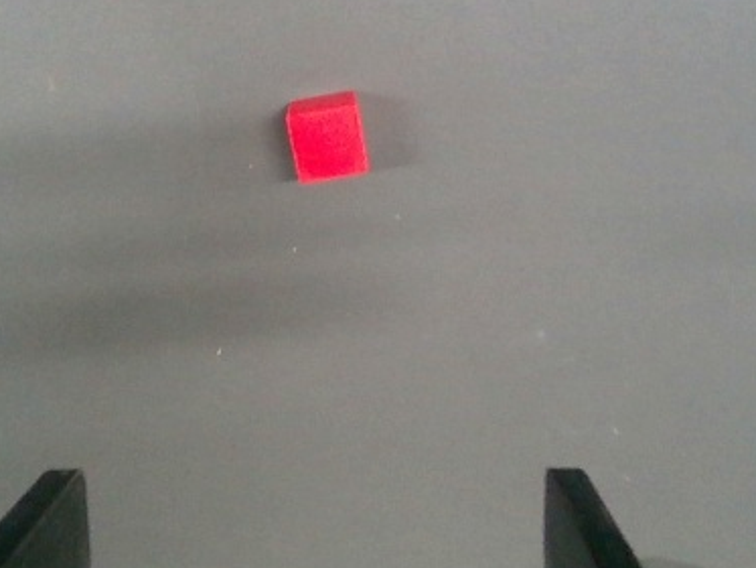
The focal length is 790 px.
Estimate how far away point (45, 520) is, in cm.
13.2
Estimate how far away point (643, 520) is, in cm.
50.5
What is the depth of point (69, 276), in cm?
43.6
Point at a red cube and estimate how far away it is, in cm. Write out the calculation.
Pixel: (327, 130)
Opposite edges: (289, 144), (363, 131)
Apparent span = √((363 - 289)² + (144 - 131)²) = 75 px
Real span ≈ 3.6 cm
Depth = focal length × real span / apparent span = 790 × 3.6 / 75 = 37.9 cm
